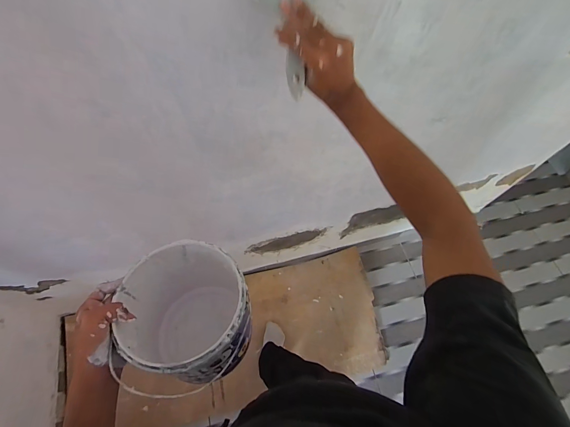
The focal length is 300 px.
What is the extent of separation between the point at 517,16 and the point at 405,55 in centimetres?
23.2

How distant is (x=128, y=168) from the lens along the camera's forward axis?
2.372 feet

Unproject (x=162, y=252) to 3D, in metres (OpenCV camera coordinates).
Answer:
(-0.195, 0.062, 0.473)

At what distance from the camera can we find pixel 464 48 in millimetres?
629

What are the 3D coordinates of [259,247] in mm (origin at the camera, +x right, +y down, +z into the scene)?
(-119, 162, 1401)

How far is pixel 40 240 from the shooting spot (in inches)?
36.85

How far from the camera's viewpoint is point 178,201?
86.8 centimetres

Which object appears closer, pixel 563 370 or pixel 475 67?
pixel 475 67

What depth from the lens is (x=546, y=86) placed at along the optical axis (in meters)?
0.864

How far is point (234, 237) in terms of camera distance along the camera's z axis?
3.841 ft

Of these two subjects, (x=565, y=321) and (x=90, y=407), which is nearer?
(x=90, y=407)

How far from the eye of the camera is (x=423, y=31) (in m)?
0.567

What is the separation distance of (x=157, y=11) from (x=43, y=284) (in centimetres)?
123.4

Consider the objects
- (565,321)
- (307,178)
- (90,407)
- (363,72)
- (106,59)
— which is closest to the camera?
(90,407)

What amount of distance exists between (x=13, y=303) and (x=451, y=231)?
62.23 inches

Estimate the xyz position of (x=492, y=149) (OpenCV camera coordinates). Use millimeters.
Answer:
(803, -247, 1152)

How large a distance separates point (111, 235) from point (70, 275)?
401mm

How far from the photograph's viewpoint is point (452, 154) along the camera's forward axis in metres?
1.038

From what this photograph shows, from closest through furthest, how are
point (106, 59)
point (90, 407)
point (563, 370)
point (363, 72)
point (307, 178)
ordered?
point (90, 407) < point (106, 59) < point (363, 72) < point (307, 178) < point (563, 370)

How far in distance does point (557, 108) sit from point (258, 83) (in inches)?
40.84

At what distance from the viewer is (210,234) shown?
3.416 feet

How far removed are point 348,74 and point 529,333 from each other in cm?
213.3

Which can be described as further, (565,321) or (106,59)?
(565,321)
